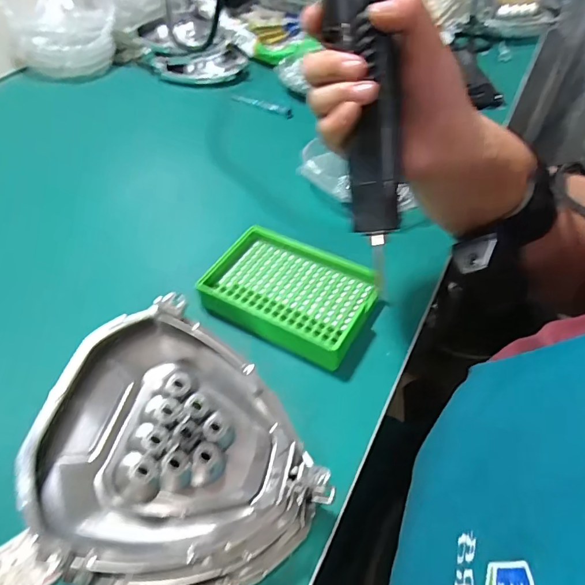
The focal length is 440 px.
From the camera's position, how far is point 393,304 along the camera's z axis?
0.39 m

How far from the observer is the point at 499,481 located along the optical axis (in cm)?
23.8

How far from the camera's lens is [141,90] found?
67.4 centimetres

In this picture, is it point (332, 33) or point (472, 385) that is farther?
point (472, 385)

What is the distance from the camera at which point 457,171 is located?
301 mm

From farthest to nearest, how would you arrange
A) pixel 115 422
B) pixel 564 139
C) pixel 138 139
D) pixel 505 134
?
1. pixel 564 139
2. pixel 138 139
3. pixel 505 134
4. pixel 115 422

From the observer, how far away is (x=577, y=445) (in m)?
0.20

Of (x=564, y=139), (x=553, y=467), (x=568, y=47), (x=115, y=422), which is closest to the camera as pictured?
(x=553, y=467)

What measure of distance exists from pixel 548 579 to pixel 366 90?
259mm

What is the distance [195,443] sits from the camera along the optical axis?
0.24 meters

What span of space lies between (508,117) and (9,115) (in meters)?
0.71

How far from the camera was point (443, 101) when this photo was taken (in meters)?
0.27

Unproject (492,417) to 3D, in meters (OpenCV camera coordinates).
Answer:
(0.120, 0.075, 0.262)

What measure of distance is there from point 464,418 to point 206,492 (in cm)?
17.1

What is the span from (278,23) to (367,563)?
2.462 feet

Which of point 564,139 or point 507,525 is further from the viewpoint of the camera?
point 564,139

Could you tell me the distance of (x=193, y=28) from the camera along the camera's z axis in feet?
2.21

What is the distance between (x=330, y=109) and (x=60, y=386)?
22.2cm

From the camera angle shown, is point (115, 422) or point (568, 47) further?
point (568, 47)

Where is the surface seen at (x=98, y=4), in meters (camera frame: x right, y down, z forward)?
(-0.324, -0.482, 0.732)

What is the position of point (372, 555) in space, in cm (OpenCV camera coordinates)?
(7.7, 25.3, 42.2)

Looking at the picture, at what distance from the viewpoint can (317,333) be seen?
35.8 centimetres

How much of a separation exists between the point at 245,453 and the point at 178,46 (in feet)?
2.15
